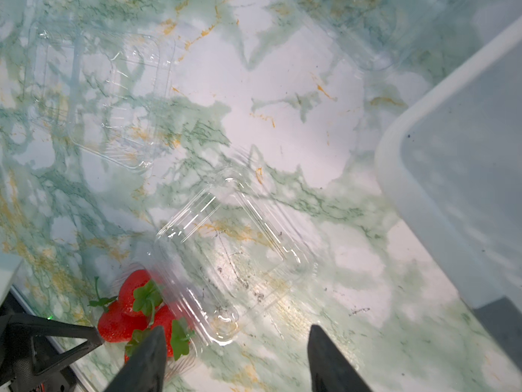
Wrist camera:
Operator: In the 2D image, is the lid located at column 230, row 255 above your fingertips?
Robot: yes
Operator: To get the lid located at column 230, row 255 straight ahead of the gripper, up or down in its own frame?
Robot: down
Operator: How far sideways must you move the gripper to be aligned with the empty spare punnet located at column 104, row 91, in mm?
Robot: 127 millimeters to the left
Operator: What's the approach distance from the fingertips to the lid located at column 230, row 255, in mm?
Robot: approx. 106 millimeters
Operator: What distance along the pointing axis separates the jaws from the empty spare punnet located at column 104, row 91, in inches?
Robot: approx. 8.1 inches
